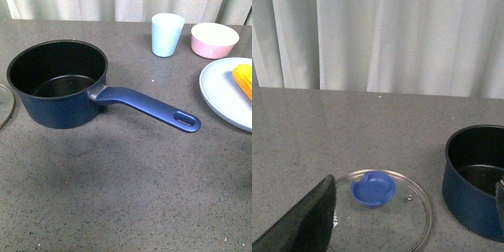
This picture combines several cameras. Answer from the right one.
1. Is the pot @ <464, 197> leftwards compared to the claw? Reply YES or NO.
NO
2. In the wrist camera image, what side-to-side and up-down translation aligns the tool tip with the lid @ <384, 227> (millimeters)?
15 left, 230 down
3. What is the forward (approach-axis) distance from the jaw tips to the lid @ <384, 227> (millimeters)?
173
